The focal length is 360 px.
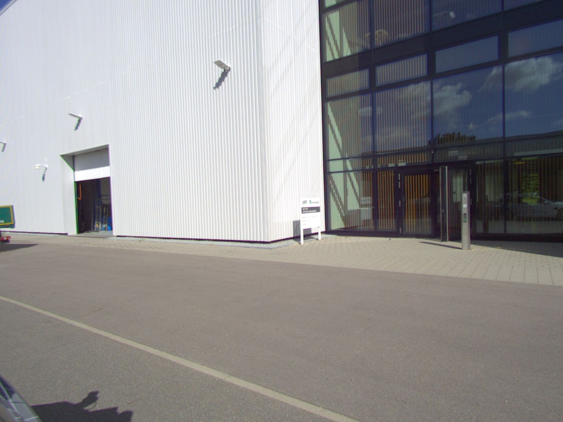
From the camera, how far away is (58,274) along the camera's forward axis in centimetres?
869

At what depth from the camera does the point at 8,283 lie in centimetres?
794

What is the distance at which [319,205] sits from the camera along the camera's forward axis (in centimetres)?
1255

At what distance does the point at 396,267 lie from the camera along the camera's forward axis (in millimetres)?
7422

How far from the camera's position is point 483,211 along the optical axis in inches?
523

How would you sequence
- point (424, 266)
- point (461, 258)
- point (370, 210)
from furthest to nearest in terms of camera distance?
point (370, 210), point (461, 258), point (424, 266)

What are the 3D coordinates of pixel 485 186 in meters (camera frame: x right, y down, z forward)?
(6.50, -0.76, 11.24)

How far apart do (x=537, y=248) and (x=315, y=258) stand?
228 inches

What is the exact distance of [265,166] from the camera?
11.4 meters

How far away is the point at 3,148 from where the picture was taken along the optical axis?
24488 mm

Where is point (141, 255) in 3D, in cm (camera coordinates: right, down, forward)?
(-433, 134, 1111)

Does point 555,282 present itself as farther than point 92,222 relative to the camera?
No

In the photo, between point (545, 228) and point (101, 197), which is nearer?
point (545, 228)

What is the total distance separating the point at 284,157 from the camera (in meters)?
12.2

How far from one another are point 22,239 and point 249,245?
1563cm

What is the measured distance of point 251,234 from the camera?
1189 cm

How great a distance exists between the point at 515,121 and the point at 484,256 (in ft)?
16.4

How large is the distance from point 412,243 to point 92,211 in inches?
816

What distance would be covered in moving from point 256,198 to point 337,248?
3.12 m

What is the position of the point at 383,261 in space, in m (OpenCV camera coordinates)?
(2.34, 1.13, 8.14)

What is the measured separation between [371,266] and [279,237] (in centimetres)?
477

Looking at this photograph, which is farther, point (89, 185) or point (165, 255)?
point (89, 185)

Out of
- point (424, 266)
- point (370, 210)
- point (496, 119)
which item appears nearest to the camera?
point (424, 266)
